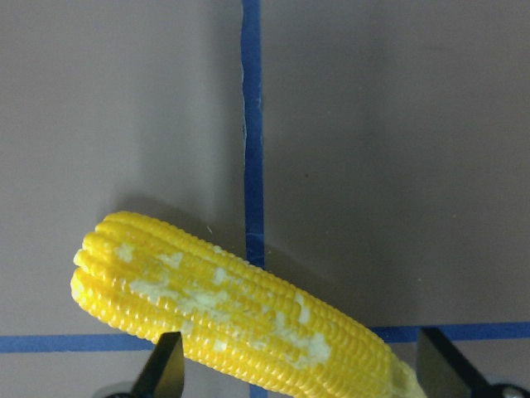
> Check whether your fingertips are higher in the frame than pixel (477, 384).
Yes.
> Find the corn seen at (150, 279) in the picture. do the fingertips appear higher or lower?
In the picture, the fingertips appear lower than the corn seen at (150, 279).
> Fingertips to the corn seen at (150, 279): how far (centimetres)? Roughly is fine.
About 7 centimeters straight-line.
